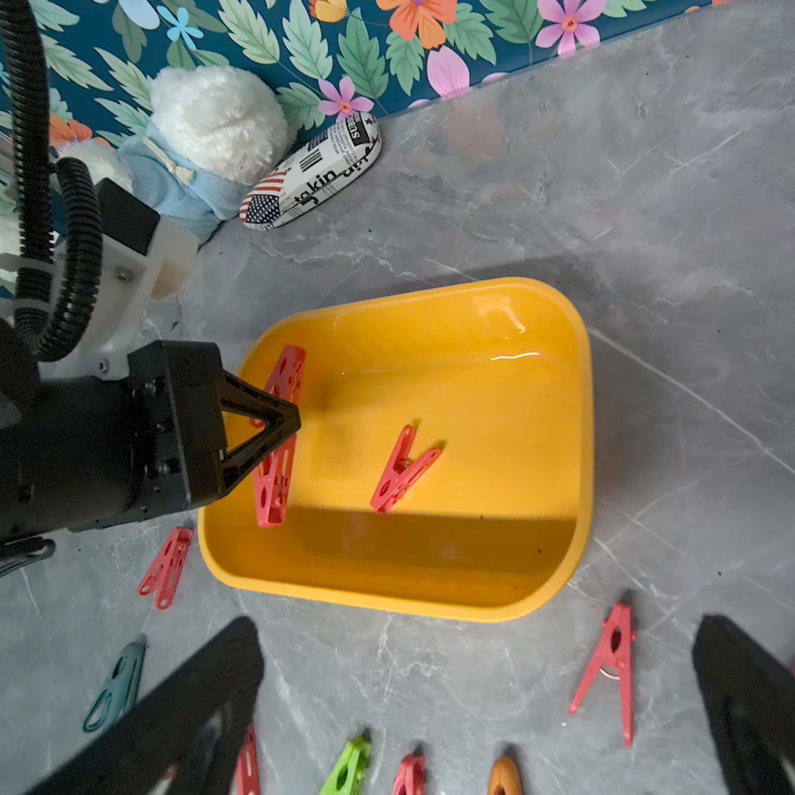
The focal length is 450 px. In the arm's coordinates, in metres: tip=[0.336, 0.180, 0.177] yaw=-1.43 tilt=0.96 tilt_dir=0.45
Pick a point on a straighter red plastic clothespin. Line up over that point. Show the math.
Straighter red plastic clothespin: pixel (272, 476)
Spot straight below the gripper: (592, 625)
Offset right in the picture ≈ -0.163 m
Offset up in the picture ≈ 0.071 m
Picture right, in the arm's axes = (cos(yaw), sin(yaw)) = (cos(-1.43), sin(-1.43)) = (0.140, -0.990)
Picture up, in the arm's axes = (-sin(yaw), cos(yaw)) = (0.990, 0.140)
Move = offset right · picture right + offset up · picture up = -0.163 · (0.140, -0.990) + 0.071 · (0.990, 0.140) = (0.047, 0.171) m
New position = tip + move = (0.336, 0.180) + (0.047, 0.171) = (0.383, 0.351) m
Length of the move = √(0.047² + 0.171²) = 0.177 m
Lined up before moving (within 0.02 m)? 0.177 ≥ 0.02, so no
